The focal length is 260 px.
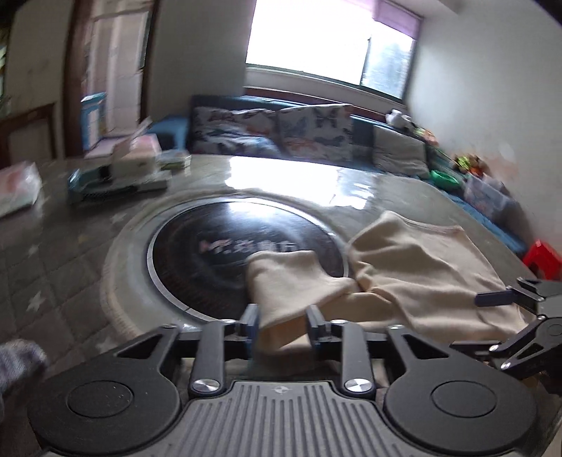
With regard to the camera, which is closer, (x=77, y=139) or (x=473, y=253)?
(x=473, y=253)

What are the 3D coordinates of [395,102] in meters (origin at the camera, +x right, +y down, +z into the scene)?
(1.413, -1.837, 2.717)

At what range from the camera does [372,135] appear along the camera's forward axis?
212.8 cm

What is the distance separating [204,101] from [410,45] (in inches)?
110.11

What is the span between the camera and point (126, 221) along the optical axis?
0.30 metres

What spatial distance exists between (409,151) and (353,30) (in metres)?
1.67

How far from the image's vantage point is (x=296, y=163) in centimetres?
60.2

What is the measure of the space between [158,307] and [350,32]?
10.967 ft

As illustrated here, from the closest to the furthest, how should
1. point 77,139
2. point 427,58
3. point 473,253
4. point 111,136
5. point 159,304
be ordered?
point 159,304, point 473,253, point 77,139, point 427,58, point 111,136

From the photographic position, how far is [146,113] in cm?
170.2

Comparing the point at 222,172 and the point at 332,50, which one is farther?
the point at 332,50

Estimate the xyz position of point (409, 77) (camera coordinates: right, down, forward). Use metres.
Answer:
(1.646, -2.233, 2.601)

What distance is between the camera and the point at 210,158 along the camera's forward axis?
54.1 cm

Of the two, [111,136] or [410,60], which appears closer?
[410,60]

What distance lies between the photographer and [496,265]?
1.252 feet

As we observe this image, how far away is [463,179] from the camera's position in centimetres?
189.4

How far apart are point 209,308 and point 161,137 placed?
1.27m

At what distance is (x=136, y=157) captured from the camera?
377 millimetres

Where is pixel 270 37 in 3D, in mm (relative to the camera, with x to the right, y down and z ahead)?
(-134, -2248, 2121)

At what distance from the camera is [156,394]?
5.4 centimetres

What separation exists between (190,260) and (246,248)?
2.64 inches

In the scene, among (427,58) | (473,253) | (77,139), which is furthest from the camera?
(427,58)

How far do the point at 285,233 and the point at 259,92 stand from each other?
2269 millimetres
